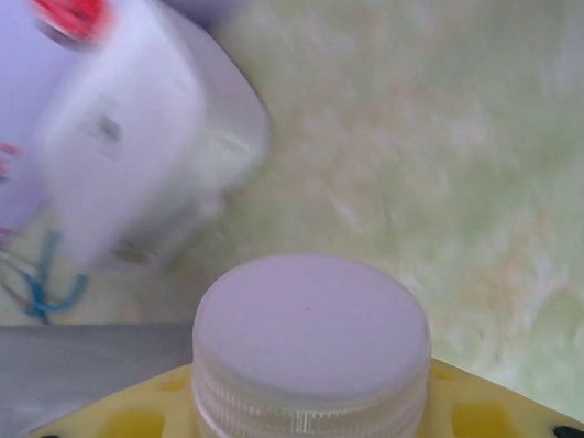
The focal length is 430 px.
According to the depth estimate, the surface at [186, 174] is 39.2 centimeters from the camera.
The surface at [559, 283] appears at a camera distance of 27.9 centimeters.
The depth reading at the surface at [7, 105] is 54.8 centimeters.
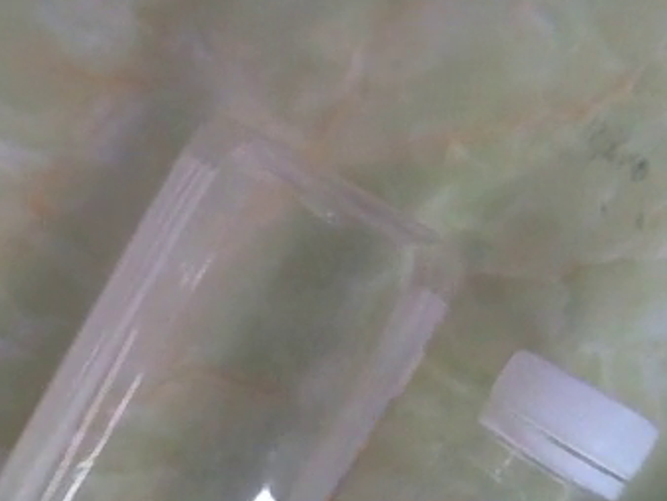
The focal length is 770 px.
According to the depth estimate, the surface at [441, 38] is 20.2 centimeters from the camera.
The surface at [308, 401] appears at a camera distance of 20.0 centimeters.
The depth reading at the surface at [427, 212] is 20.2 centimeters.
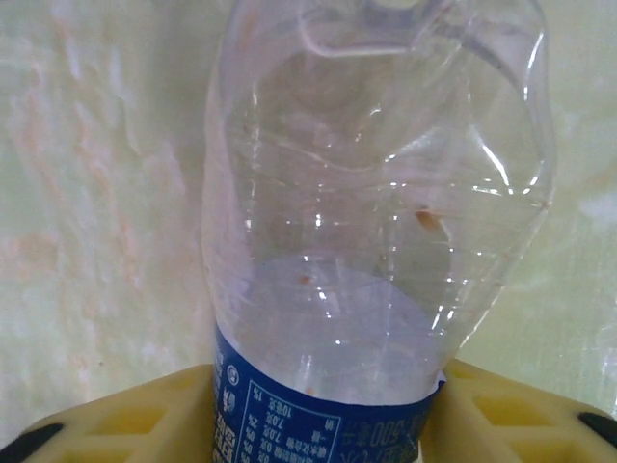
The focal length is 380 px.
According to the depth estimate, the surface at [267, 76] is 12.3 centimeters from the camera.
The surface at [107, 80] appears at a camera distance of 15.7 centimeters.
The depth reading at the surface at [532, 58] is 10.0 centimeters.
